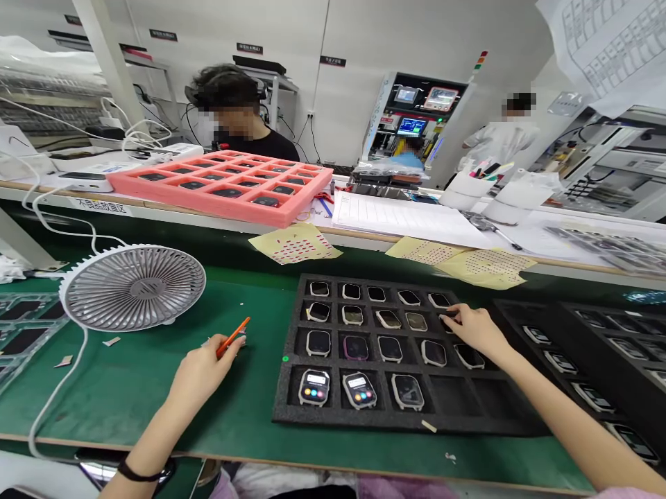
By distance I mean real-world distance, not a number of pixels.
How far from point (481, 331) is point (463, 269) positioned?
0.151 meters

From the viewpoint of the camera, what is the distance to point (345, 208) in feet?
1.489

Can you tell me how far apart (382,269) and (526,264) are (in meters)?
0.480

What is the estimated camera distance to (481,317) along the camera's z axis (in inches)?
15.93

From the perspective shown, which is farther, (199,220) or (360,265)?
(360,265)

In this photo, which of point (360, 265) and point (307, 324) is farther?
point (360, 265)

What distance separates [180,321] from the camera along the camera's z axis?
0.407 m

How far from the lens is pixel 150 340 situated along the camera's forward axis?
369mm

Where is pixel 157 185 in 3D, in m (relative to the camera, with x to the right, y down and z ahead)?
(-0.279, -0.136, 0.335)

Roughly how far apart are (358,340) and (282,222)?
0.289 m

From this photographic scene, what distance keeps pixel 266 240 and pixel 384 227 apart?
0.222 metres

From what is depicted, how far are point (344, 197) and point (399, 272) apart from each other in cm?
54.5

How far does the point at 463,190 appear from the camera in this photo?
55.8cm

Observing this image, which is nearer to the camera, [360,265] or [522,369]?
[522,369]

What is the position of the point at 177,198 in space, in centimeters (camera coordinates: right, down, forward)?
(-25.0, -10.8, 34.0)

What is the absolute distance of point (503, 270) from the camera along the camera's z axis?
0.455m

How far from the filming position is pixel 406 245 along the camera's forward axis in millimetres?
404

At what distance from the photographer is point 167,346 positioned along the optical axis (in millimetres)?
370

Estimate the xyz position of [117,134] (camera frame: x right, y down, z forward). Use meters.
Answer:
(-0.512, -0.364, 0.495)

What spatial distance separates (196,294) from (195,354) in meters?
0.129

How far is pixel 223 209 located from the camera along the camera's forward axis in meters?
0.340
